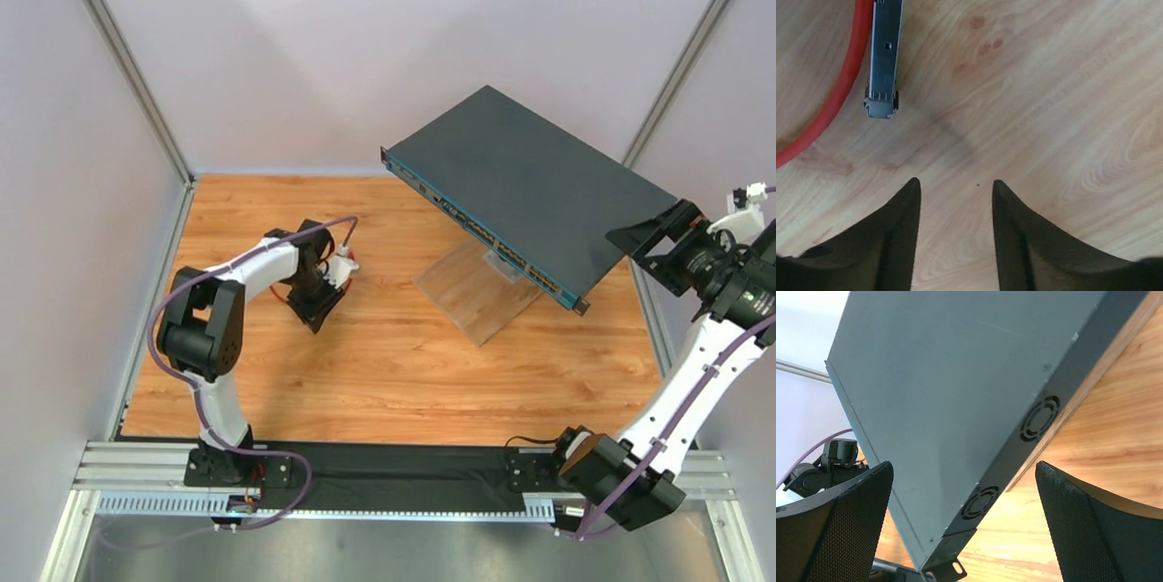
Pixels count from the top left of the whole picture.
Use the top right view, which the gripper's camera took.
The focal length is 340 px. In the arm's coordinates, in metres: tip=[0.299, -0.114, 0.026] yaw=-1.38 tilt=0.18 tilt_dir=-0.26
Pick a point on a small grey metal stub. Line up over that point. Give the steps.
Small grey metal stub: at (885, 33)
Spot straight below the gripper: (953, 162)
Offset right in the image: about -0.021 m
Offset up in the image: about 0.070 m
Image right, in the arm's axes = (cos(yaw), sin(yaw)) = (cos(-1.38), sin(-1.38)) = (0.190, -0.982)
Image up, in the arm's axes = (-sin(yaw), cos(yaw)) = (0.982, 0.190)
Move = offset right * image right + offset up * image up = -0.021 * (0.190, -0.982) + 0.070 * (0.982, 0.190) = (0.065, 0.034) m
Target = tip + move = (0.299, -0.114) + (0.065, 0.034) = (0.364, -0.080) m
Length of the move = sqrt(0.065^2 + 0.034^2) = 0.073 m
Lined up already (within 0.02 m)? 0.073 >= 0.02, so no
